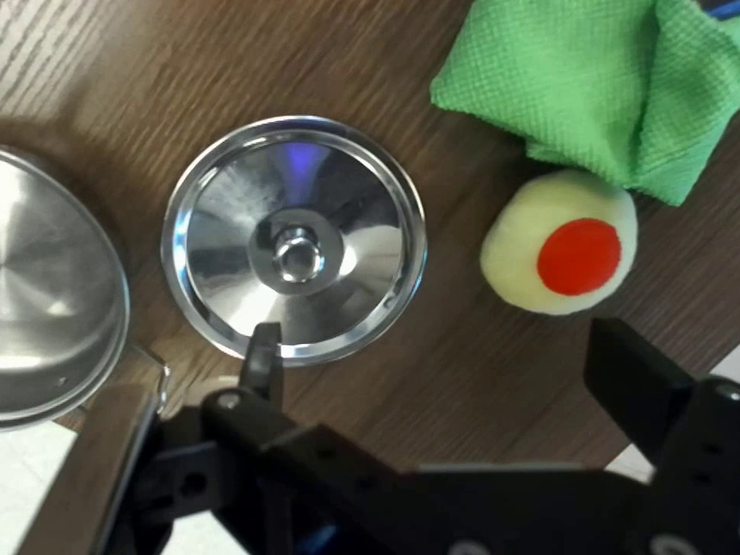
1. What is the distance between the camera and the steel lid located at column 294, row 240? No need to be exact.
about 215 mm
